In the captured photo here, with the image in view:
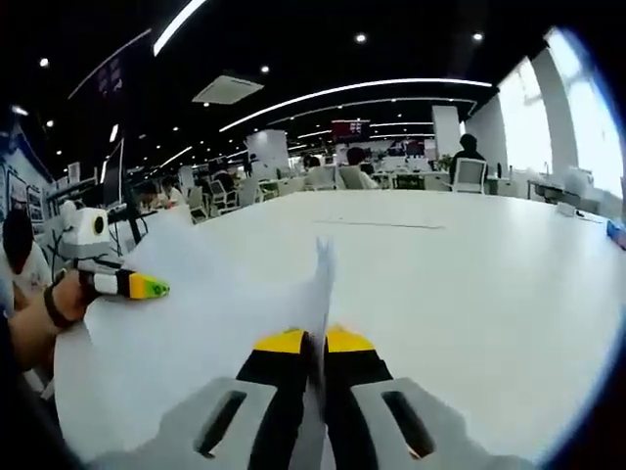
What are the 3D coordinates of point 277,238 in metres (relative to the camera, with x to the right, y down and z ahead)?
(-0.072, 0.001, 0.404)

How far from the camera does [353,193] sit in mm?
905

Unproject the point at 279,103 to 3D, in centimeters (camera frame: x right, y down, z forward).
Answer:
(-77.7, -305.9, 391.7)

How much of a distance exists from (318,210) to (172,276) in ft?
1.494

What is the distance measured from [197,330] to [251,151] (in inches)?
229.90

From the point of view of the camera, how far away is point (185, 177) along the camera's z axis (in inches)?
190.40

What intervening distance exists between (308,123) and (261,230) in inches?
226.28

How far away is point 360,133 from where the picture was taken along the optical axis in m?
2.743

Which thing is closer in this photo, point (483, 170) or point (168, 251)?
point (168, 251)

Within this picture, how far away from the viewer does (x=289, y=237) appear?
1.313ft

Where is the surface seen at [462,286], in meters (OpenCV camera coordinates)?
(0.159, 0.052, 0.175)

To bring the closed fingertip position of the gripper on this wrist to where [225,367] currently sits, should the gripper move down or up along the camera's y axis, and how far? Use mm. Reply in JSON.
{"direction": "down", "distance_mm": 40}

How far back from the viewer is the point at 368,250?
0.981ft

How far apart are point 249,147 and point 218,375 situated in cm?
593.4

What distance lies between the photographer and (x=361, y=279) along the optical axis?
226 millimetres

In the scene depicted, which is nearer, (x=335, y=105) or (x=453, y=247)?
(x=453, y=247)

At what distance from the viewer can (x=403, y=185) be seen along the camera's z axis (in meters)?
3.099

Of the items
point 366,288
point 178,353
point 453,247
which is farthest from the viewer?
point 453,247

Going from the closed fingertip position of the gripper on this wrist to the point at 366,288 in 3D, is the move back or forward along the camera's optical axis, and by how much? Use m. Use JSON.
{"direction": "forward", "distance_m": 0.080}

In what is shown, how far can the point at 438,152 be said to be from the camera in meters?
4.312

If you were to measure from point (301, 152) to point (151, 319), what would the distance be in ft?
19.203

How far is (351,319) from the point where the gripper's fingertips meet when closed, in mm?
45

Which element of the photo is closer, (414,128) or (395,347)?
(395,347)

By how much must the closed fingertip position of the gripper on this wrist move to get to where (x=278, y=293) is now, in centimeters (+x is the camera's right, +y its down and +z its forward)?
(-4.9, 0.5, 8.9)

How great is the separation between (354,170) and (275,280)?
2.142 meters

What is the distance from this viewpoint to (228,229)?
532 mm

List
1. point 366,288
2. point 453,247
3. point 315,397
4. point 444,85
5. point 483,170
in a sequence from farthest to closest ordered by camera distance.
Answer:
point 444,85 → point 483,170 → point 453,247 → point 366,288 → point 315,397
